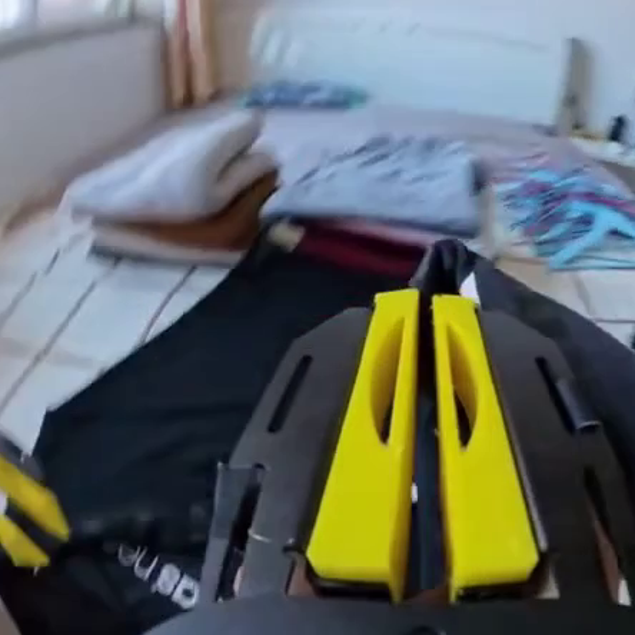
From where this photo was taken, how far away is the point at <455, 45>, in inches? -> Roughly 64.2 in.
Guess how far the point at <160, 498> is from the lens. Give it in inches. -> Roughly 14.1 in.
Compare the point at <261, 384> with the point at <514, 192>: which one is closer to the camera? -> The point at <261, 384>.
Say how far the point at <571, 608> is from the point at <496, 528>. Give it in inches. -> Roughly 0.7 in.
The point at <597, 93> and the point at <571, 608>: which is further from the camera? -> The point at <597, 93>.
